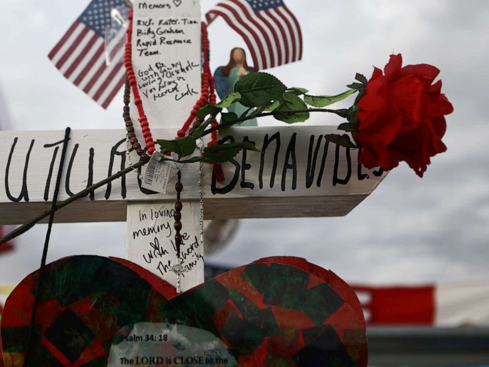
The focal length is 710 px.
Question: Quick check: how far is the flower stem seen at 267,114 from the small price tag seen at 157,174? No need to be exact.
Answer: Estimated: 13 cm.

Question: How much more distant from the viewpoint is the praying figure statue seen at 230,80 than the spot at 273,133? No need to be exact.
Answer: by 16 cm

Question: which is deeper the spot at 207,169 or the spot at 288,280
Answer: The spot at 207,169 is farther.

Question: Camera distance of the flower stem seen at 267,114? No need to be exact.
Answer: Roughly 75 cm.

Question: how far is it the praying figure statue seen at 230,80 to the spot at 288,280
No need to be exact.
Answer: About 36 cm, straight-line.

